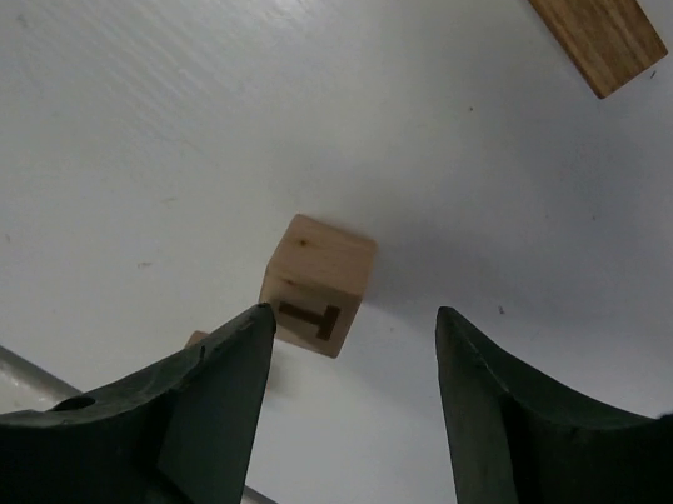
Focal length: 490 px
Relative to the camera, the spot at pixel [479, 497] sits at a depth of 86 millimeters.
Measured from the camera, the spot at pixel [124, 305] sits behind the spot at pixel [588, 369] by 35 millimeters.
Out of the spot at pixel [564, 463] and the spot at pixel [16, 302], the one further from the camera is the spot at pixel [16, 302].
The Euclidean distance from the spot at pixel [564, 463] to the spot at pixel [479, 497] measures 44 millimeters.
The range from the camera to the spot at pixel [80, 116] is 164 millimeters.
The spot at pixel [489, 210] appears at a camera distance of 151 millimeters.
